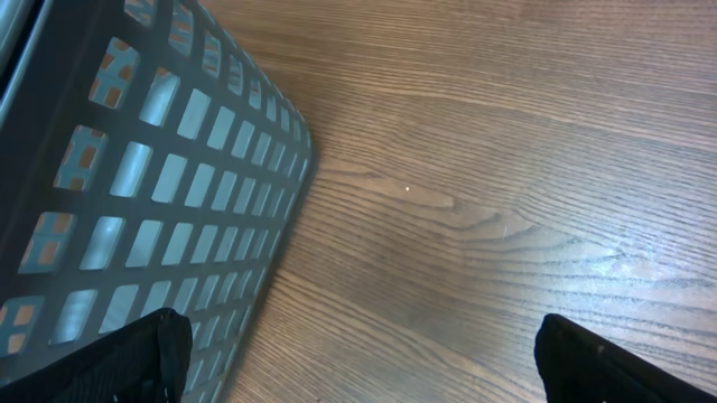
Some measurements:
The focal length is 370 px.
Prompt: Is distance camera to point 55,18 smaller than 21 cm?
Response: yes

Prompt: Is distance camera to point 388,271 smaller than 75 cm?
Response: yes

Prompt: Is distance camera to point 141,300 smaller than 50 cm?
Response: yes

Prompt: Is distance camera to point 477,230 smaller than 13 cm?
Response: no

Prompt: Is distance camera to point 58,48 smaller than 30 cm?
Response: yes

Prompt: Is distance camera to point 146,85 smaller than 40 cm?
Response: yes

